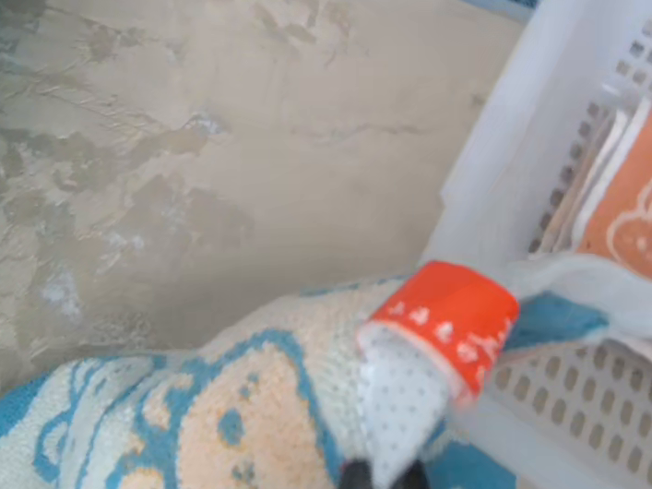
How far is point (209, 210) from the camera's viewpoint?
1.043 feet

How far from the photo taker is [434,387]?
0.088 meters

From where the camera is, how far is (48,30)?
344mm

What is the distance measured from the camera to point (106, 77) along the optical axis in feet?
1.106

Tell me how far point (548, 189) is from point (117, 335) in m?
0.222

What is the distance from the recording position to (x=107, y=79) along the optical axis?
13.28 inches

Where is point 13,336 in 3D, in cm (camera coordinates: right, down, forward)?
(-13.5, 3.5, 29.3)

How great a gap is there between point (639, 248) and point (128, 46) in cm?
28.8

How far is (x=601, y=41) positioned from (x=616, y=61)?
0.025 meters

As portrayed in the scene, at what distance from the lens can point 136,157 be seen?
12.74 inches

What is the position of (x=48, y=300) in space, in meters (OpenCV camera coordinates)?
(-0.123, 0.021, 0.299)

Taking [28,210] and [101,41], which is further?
[101,41]

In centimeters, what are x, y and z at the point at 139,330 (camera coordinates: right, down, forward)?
(-8.2, 3.4, 29.7)

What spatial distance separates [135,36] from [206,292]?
145 mm

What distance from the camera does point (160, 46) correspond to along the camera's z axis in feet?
1.136

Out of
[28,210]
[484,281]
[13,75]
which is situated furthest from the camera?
[13,75]

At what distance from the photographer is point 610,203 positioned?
30.6 centimetres

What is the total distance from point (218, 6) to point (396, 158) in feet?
0.445

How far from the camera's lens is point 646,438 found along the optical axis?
29.1 centimetres

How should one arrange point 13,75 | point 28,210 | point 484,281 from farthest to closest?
point 13,75 > point 28,210 > point 484,281

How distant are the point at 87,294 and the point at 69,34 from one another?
0.460ft

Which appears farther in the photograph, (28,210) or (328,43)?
(328,43)
